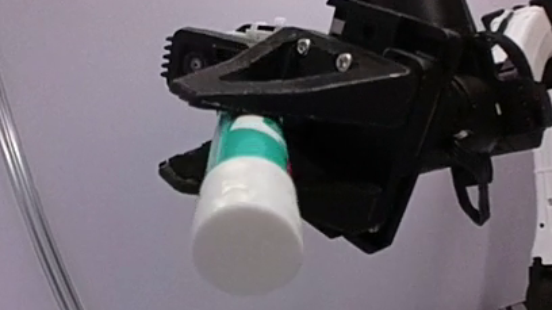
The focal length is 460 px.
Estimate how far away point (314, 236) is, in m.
0.701
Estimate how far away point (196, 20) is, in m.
0.661
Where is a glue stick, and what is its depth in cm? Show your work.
Location: (246, 233)
Edges: (198, 203), (296, 203)
Span in the image = 296 - 198 = 98 px
Actual span ≈ 2.1 cm
Distance from the camera = focal length * actual span / span in the image = 460 * 2.1 / 98 = 9.9 cm
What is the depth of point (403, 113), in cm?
15.3
